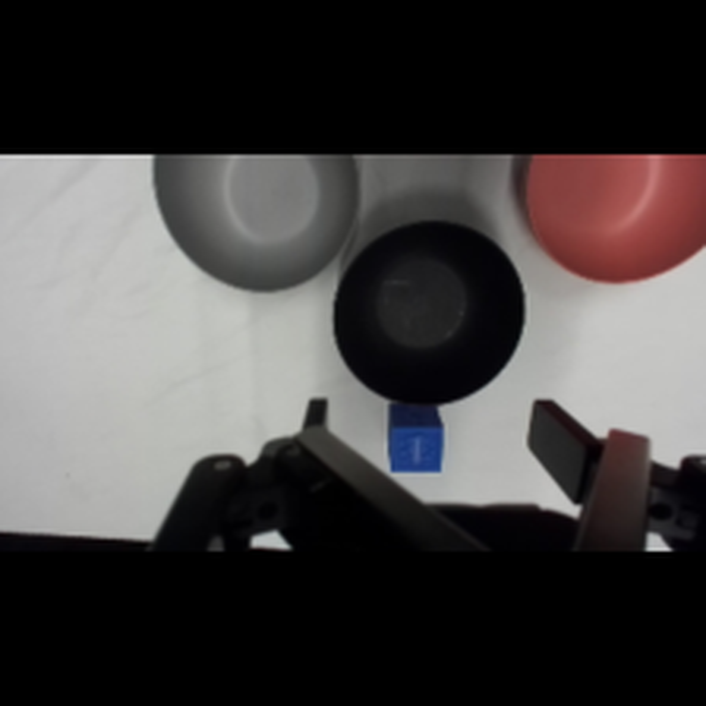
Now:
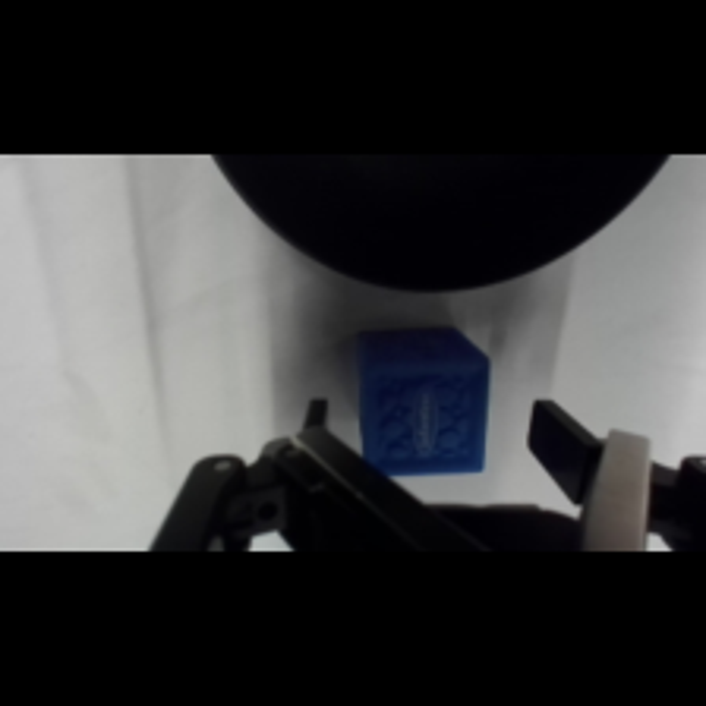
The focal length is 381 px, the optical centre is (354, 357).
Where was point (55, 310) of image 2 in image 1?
[253, 388]
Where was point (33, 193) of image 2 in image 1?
[252, 342]
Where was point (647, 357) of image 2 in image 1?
[522, 420]
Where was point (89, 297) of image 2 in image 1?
[269, 384]
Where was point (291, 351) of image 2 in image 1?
[356, 410]
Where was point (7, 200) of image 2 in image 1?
[241, 344]
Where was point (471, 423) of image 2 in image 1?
[433, 449]
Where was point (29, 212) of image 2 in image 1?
[249, 349]
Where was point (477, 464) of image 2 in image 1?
[435, 466]
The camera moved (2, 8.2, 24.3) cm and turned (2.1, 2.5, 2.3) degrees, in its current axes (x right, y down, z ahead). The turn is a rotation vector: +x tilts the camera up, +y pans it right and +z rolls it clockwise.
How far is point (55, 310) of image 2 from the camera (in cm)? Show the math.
In image 1: (253, 388)
Lens distortion: small
Corrected for the turn = (253, 388) rotated by (-2.1, -2.5, -2.3) degrees = (236, 407)
Disparity in x = 236 - 55 = 181 px
Pixels from centre = 236 - 354 = -118 px
Depth = (focal length * move right - pixels from centre * move ahead) / disparity = (381 * 2 - (-118) * 24.3) / 181 = (762 - (-2867.4)) / 181 = 3629.4 / 181 = 20.1 cm
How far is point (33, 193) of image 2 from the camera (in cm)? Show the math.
In image 1: (252, 342)
Lens distortion: small
Corrected for the turn = (252, 342) rotated by (-2.1, -2.5, -2.3) degrees = (234, 360)
Disparity in x = 234 - 33 = 201 px
Pixels from centre = 234 - 354 = -120 px
Depth = (focal length * move right - pixels from centre * move ahead) / disparity = (381 * 2 - (-120) * 24.3) / 201 = (762 - (-2916)) / 201 = 3678 / 201 = 18.3 cm
